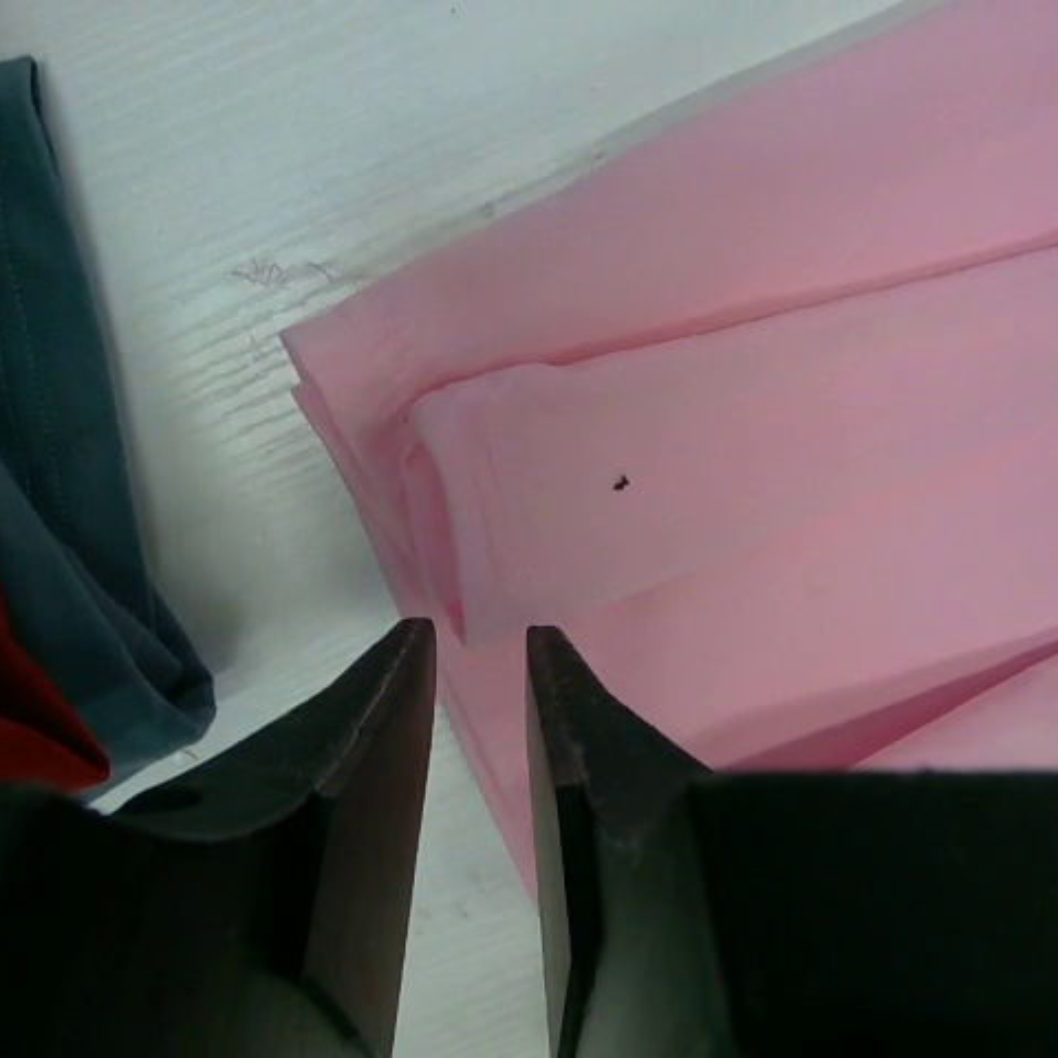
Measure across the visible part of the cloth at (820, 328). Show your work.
Real span ≈ 15.7 cm
Endpoints: (716, 108), (989, 685)
Span in the image = √((989 − 716)² + (685 − 108)²) = 638 px
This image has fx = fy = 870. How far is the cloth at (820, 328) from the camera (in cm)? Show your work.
Distance from the camera = focal length × real span / span in the image = 870 × 15.7 / 638 = 21.4 cm
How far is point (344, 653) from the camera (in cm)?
21.1
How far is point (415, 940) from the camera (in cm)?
23.4
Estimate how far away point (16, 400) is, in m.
0.180
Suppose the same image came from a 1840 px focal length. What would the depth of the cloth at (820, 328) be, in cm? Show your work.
Distance from the camera = focal length × real span / span in the image = 1840 × 15.7 / 638 = 45.3 cm
